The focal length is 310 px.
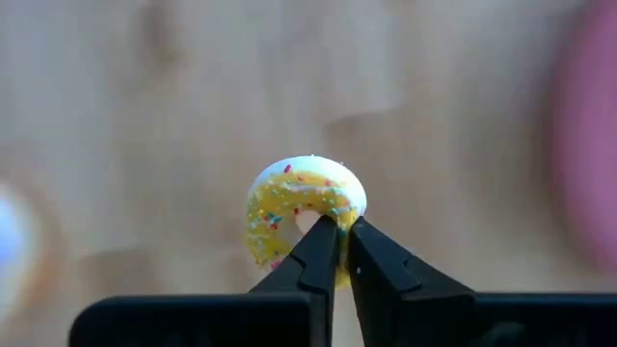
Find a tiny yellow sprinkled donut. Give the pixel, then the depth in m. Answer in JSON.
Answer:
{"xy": [304, 208], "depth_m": 0.106}

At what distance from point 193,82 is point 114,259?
103 mm

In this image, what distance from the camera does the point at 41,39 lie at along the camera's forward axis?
155mm

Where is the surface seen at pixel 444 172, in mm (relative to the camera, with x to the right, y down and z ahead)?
(70, -2, 165)

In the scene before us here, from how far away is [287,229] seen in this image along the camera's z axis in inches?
4.32

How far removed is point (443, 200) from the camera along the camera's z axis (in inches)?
6.54

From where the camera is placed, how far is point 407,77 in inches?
6.32

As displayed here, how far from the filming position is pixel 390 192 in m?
0.165

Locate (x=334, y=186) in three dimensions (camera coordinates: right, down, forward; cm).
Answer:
(0.7, 0.4, 10.4)

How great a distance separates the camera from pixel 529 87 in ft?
0.532

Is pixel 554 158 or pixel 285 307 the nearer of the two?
pixel 285 307

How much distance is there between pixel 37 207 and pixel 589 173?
0.291 metres

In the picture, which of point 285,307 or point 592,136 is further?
point 592,136

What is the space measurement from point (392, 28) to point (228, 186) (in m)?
0.117

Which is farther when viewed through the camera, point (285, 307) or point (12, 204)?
point (12, 204)

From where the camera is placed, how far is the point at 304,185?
0.105 meters

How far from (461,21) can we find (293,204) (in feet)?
0.432

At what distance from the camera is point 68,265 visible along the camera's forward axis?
165 mm
